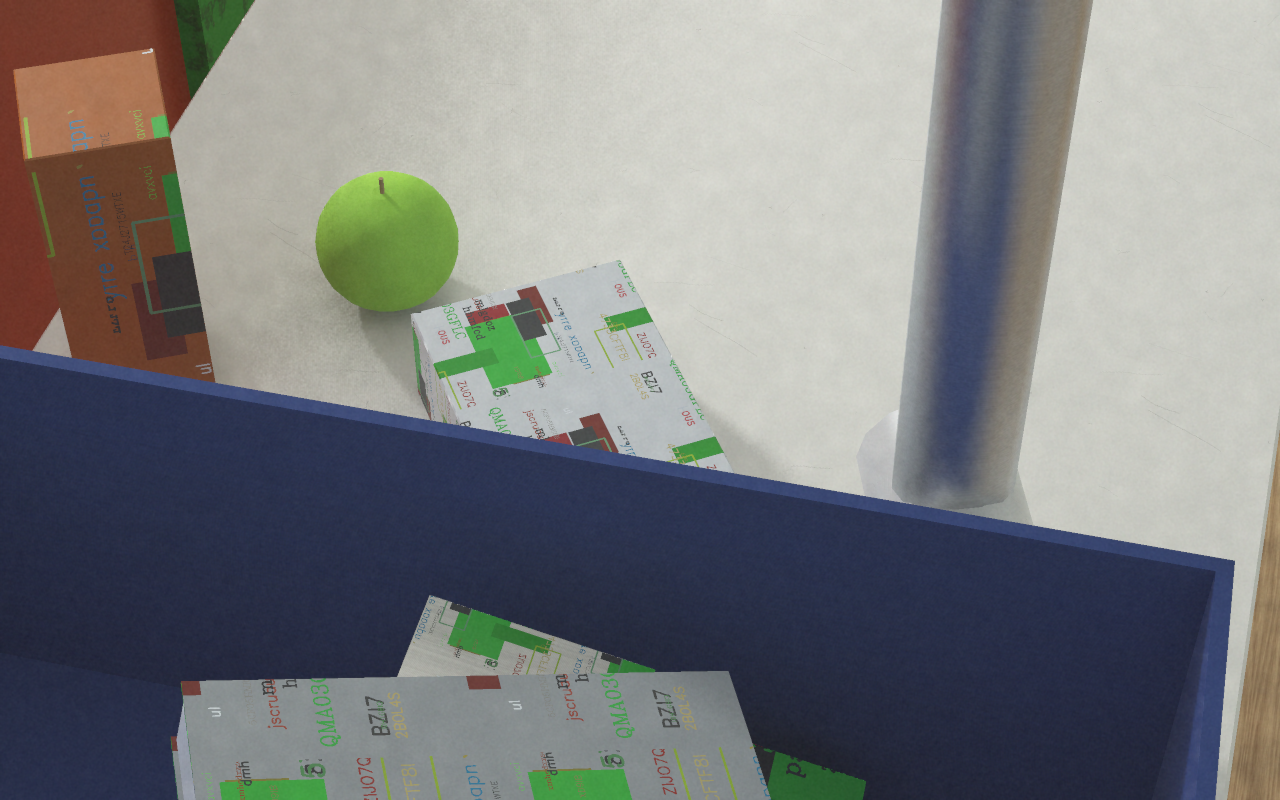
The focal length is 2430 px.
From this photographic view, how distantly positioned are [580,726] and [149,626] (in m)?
0.30

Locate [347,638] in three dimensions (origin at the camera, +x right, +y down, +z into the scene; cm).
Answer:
(-13.3, 10.8, 110.3)

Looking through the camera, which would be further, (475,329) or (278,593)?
(475,329)

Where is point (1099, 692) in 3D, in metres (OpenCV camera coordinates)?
(0.191, 0.121, 1.007)

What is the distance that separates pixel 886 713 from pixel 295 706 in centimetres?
28.3

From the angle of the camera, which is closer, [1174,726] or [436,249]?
[1174,726]

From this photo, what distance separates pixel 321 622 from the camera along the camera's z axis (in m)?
1.10

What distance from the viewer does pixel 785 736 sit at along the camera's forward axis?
1.08 meters

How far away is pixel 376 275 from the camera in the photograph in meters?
1.30

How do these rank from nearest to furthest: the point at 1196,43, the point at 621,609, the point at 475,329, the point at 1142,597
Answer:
the point at 1142,597 → the point at 621,609 → the point at 475,329 → the point at 1196,43

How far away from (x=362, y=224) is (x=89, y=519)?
276mm

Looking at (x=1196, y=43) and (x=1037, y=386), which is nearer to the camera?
(x=1037, y=386)

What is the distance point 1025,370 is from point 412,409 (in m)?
0.39

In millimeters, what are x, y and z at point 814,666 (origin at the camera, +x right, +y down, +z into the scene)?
(75, 114, 1038)

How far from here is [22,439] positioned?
41.35 inches

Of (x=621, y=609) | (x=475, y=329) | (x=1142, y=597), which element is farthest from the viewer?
(x=475, y=329)

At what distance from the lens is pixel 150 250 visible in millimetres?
1198

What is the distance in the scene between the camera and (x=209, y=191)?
4.627 ft

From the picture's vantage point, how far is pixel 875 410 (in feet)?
4.24

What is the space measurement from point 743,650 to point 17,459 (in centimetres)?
32.8

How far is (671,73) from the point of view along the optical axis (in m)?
1.48

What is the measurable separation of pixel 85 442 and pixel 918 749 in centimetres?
38.6

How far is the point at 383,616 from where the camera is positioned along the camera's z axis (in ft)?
3.56
